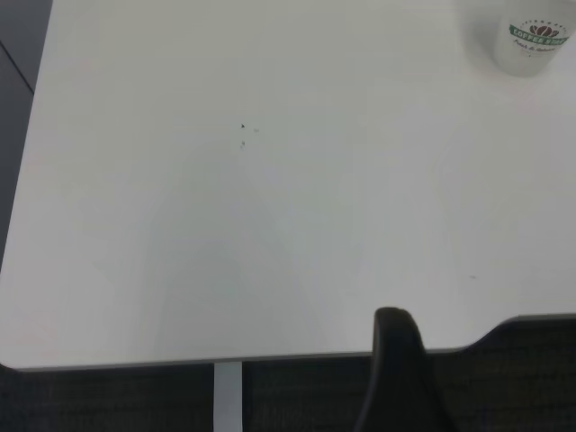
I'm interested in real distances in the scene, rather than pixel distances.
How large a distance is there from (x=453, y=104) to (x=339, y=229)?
186 mm

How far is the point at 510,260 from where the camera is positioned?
1.636 ft

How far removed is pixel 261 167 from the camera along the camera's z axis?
547 mm

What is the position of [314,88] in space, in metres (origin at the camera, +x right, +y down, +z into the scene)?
(0.022, -0.143, 0.587)

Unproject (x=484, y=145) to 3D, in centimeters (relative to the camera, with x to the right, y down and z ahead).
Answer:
(19.0, -7.7, 55.2)

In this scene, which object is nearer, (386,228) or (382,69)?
(386,228)

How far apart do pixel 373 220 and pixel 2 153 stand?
515 millimetres

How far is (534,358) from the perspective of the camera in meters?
1.36

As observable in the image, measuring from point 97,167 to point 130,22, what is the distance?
19.4 cm

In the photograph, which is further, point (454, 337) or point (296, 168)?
point (296, 168)

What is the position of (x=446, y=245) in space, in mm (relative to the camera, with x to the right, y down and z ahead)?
(140, 21, 507)

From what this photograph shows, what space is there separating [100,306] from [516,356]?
115.4cm

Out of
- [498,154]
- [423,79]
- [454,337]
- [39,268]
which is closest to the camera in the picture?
[454,337]

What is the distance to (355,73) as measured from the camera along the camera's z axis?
594mm

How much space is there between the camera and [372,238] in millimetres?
511

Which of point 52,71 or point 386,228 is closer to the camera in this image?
point 386,228

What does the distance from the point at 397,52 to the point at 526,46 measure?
130 millimetres

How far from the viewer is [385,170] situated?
0.54 m

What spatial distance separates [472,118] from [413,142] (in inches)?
2.70

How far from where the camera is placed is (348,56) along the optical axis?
1.985 feet

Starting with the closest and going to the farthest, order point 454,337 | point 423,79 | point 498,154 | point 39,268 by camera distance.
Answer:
point 454,337
point 39,268
point 498,154
point 423,79

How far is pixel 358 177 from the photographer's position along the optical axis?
1.769ft

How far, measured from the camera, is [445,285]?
1.607 feet
